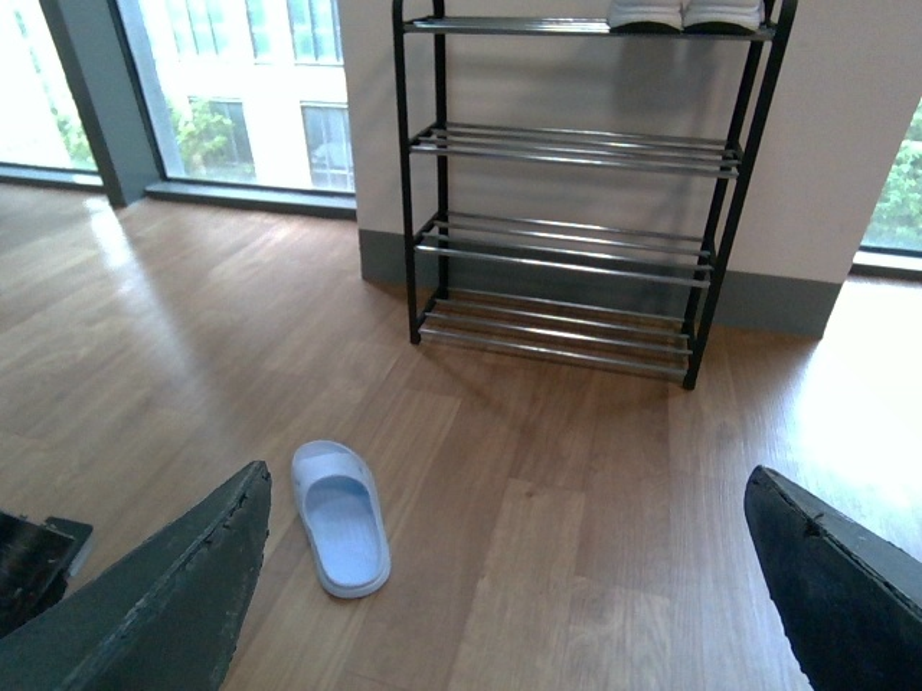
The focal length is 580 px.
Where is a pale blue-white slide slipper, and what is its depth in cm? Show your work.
Position in the image: (337, 503)
Edges: (306, 526), (379, 508)
Size in pixels = √((379 - 306)² + (526 - 508)²) = 75 px
True size ≈ 9.5 cm
Depth = focal length × true size / size in pixels = 580 × 9.5 / 75 = 73.5 cm
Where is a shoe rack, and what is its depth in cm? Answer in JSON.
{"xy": [660, 344], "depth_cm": 109.5}
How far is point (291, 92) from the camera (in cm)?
165.9
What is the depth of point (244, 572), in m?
0.09
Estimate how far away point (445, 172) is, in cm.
116.0
